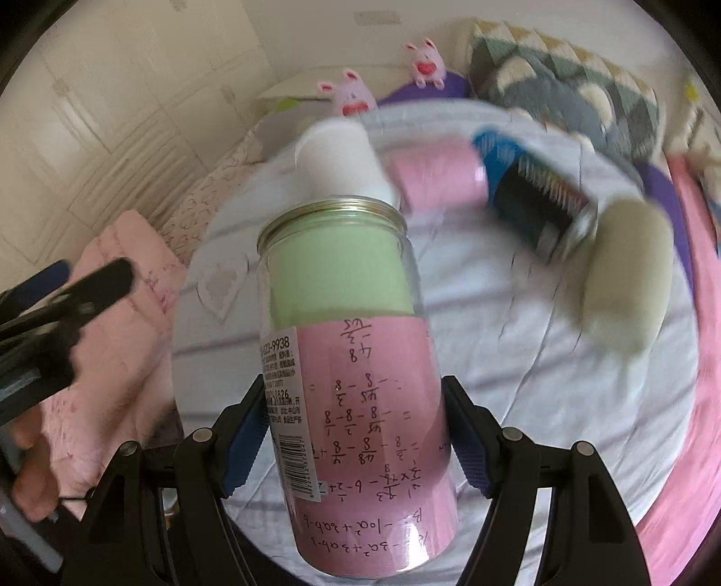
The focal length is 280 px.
> Please tell me the depth of the round quilted table near 517,360 as seen from the camera. Answer in millimeters.
159 millimeters
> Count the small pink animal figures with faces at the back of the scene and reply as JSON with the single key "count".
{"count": 2}
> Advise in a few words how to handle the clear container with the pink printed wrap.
Grip its sides firmly but gently.
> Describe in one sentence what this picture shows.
A black gripper holds a clear cylindrical container with green and pink contents over a round, pale quilted surface, with several other cylindrical objects and some soft toys behind it.
